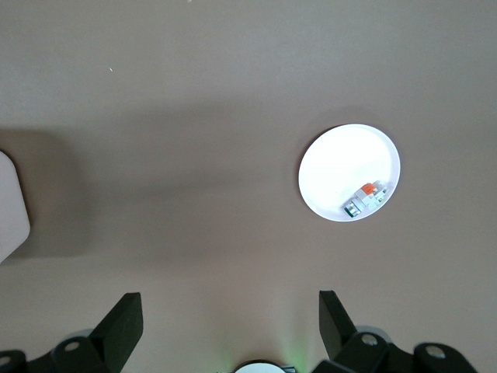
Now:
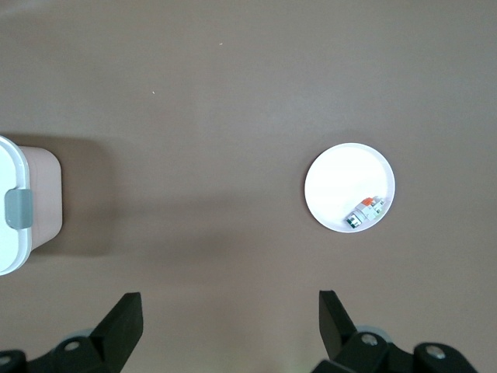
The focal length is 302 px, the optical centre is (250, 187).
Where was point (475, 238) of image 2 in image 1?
[480, 218]
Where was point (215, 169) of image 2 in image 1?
[195, 158]
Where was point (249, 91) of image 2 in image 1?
[230, 62]
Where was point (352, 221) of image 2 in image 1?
[350, 210]
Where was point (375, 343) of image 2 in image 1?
on the gripper
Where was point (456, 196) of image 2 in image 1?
[465, 177]
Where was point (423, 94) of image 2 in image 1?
[442, 59]
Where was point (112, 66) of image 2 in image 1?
[53, 35]
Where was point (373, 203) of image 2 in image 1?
[375, 192]
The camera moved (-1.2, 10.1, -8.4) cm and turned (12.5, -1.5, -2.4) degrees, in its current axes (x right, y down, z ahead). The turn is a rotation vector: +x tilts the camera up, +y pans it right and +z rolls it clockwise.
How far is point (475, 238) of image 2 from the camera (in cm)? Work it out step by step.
Same point in image 1: (480, 218)
Lens distortion: small
Corrected for the turn = (480, 218) rotated by (-12.5, 1.5, 2.4) degrees = (502, 299)
Parallax in y = 299 - 238 = 61 px
Pixels from centre = 299 - 187 = 112 px
Depth = (focal length × move down - pixels from centre × move ahead) / parallax = (302 × 10.1 - 112 × (-8.4)) / 61 = (3050.2 - (-940.8)) / 61 = 3991 / 61 = 65.4 cm
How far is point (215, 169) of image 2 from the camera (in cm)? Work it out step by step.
Same point in image 1: (195, 158)
Lens distortion: small
Corrected for the turn = (195, 158) rotated by (-12.5, 1.5, 2.4) degrees = (203, 222)
Parallax in y = 222 - 169 = 53 px
Pixels from centre = 222 - 187 = 35 px
Depth = (focal length × move down - pixels from centre × move ahead) / parallax = (302 × 10.1 - 35 × (-8.4)) / 53 = (3050.2 - (-294)) / 53 = 3344.2 / 53 = 63.1 cm
